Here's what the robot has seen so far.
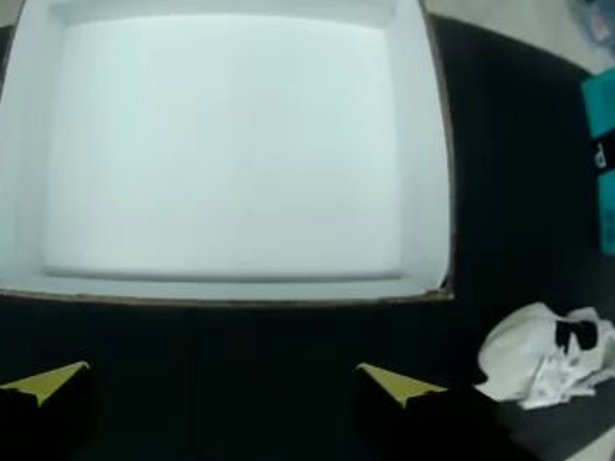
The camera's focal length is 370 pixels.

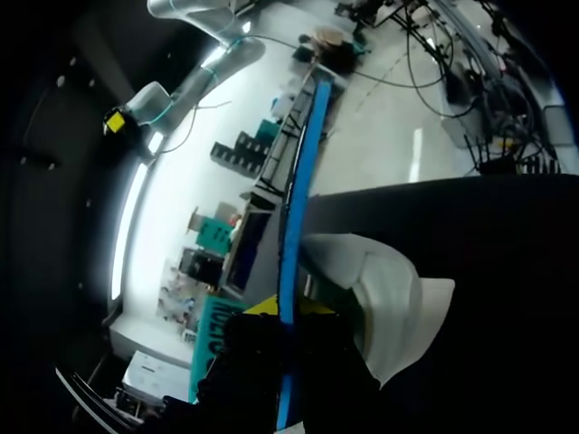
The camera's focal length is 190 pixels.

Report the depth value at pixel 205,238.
251.8 centimeters
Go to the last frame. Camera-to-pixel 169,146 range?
260.7 centimeters
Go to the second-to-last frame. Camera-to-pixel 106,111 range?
31.9 centimeters
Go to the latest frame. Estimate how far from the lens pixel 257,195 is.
230.8 centimeters
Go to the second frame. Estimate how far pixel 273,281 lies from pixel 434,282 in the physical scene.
42.4 centimeters
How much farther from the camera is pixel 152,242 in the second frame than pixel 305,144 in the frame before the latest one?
221.6 centimeters
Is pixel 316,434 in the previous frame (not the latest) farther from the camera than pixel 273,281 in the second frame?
no
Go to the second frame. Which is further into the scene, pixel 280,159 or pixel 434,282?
pixel 280,159
